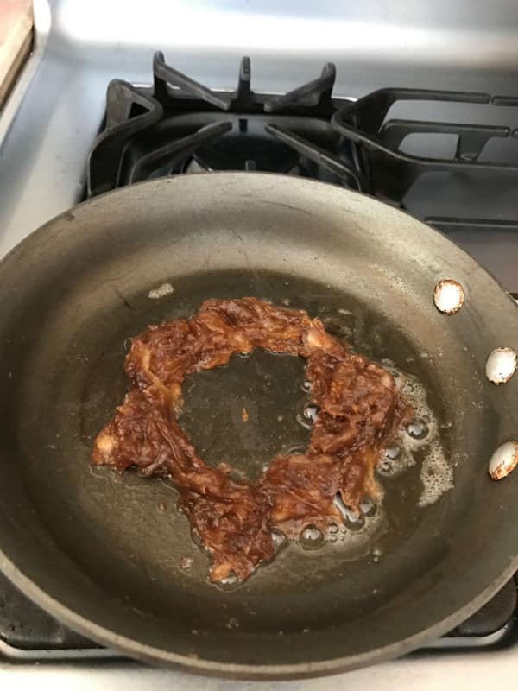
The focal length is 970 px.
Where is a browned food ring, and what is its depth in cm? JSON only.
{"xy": [284, 478], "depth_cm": 58.0}
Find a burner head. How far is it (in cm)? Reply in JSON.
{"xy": [244, 151], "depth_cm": 73.2}
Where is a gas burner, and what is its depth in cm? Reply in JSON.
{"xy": [217, 130], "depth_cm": 69.7}
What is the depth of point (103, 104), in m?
0.775
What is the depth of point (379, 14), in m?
0.824
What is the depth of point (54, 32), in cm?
81.9
